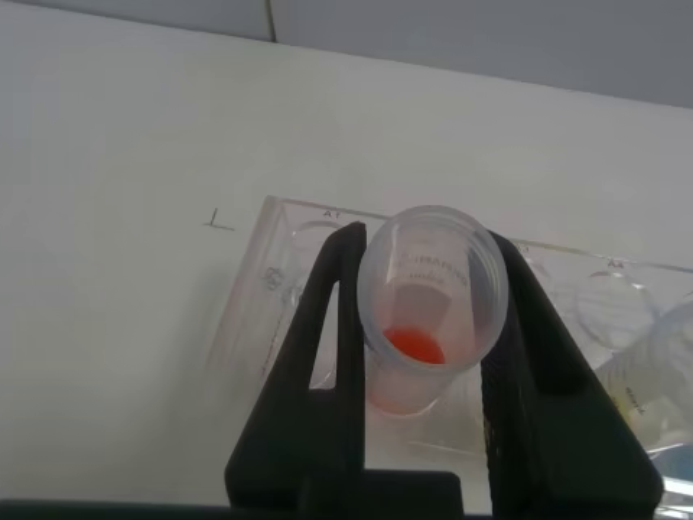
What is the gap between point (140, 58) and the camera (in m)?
0.328

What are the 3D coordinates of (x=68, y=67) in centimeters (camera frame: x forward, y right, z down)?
(32.4, -18.4, -12.8)

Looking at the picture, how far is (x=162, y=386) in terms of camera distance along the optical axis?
22.1 cm

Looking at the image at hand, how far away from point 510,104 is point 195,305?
235mm

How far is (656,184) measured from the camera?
10.83 inches

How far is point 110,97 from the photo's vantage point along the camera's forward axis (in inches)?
12.20

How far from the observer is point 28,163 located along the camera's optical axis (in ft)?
0.934

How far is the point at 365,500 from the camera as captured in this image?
0.061 m

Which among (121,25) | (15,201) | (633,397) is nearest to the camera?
(633,397)

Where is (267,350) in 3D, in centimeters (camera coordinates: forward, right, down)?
(22.8, -3.7, 4.3)

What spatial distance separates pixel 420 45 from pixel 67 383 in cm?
28.4

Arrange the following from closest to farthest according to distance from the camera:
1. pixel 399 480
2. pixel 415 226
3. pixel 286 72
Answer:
pixel 399 480
pixel 415 226
pixel 286 72

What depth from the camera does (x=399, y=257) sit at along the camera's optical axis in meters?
0.110

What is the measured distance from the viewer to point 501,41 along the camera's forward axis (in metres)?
0.299

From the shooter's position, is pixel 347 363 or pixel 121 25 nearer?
pixel 347 363

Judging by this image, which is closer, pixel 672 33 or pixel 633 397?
pixel 633 397

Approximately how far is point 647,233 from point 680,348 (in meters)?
0.176

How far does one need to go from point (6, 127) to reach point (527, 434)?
34.3 cm

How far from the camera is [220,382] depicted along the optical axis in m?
0.221

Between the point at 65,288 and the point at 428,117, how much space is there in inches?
9.01

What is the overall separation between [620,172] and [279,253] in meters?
0.214

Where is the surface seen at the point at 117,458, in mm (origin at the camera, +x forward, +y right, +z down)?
(206, -98, 85)
